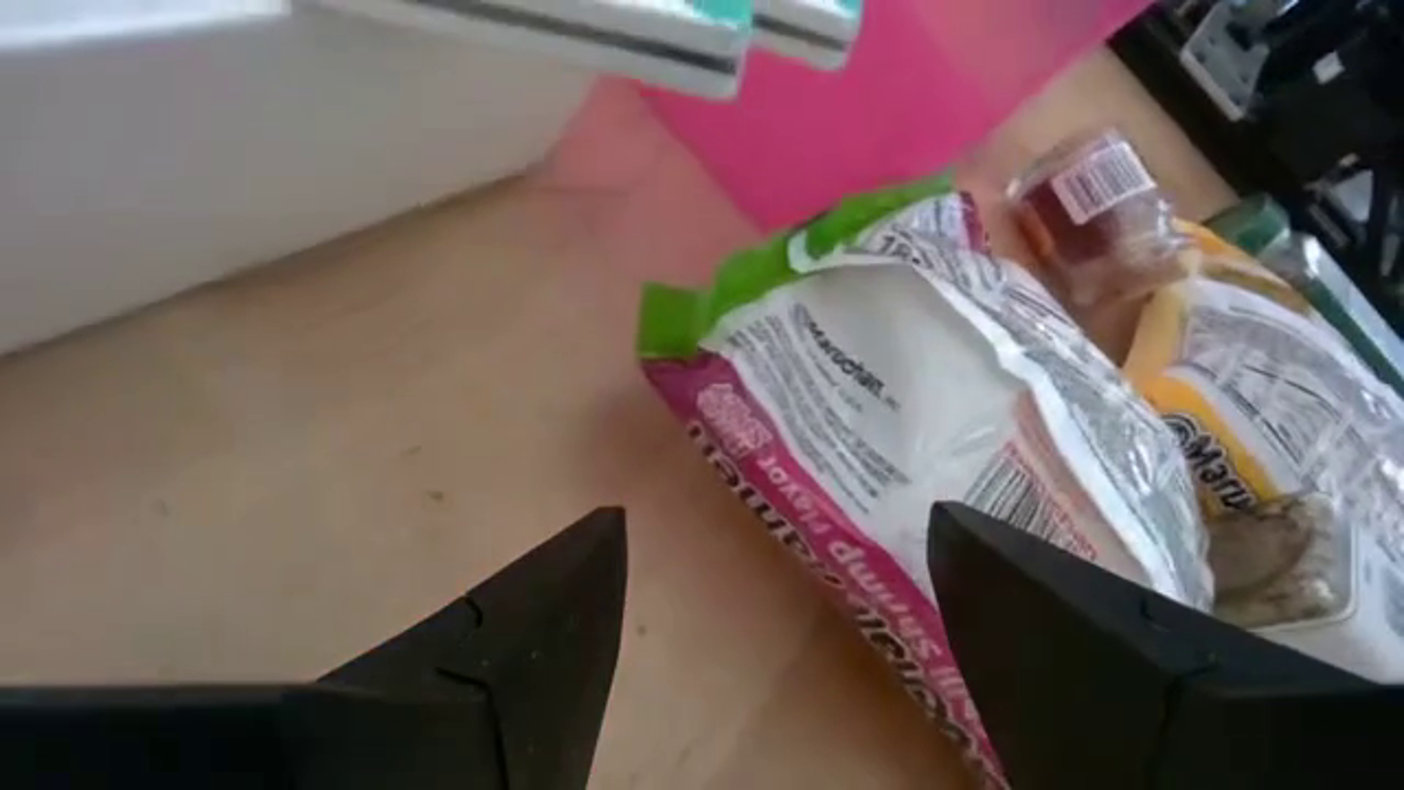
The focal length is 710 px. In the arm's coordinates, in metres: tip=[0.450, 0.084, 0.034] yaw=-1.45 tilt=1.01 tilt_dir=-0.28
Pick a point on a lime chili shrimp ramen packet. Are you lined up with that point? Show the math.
Lime chili shrimp ramen packet: pixel (885, 382)
Spot straight below the gripper: (670, 581)
Offset right in the image ≈ 0.019 m
Offset up in the image ≈ 0.028 m
Image right, in the arm's axes = (cos(yaw), sin(yaw)) = (cos(-1.45), sin(-1.45)) = (0.121, -0.993)
Image up, in the arm's axes = (-sin(yaw), cos(yaw)) = (0.993, 0.121)
Move = offset right * image right + offset up * image up = 0.019 * (0.121, -0.993) + 0.028 * (0.993, 0.121) = (0.030, -0.015) m
Goal = tip + move = (0.450, 0.084) + (0.030, -0.015) = (0.480, 0.069) m
Distance to move = sqrt(0.030^2 + (-0.015)^2) = 0.034 m
Lined up (within 0.02 m)? 0.034 >= 0.02, so no
